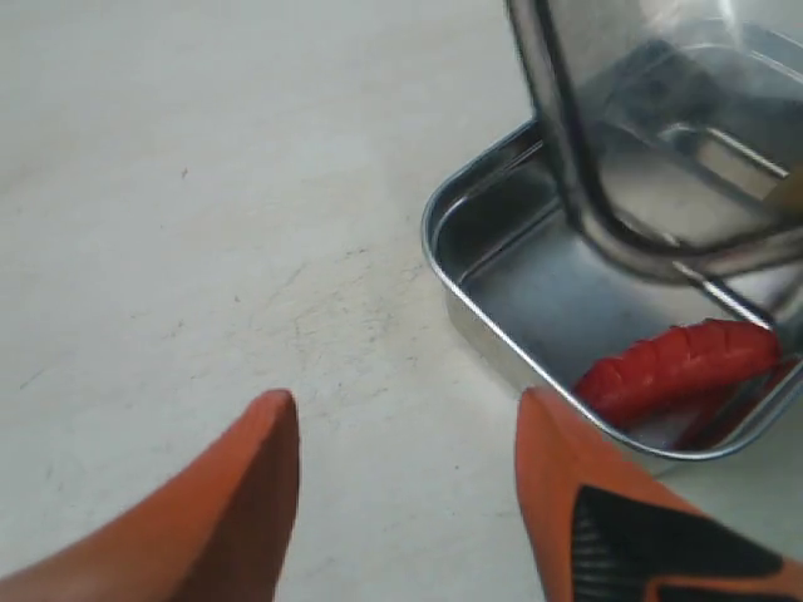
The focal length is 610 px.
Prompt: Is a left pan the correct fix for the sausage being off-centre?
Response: no

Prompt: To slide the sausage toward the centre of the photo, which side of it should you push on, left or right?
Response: right

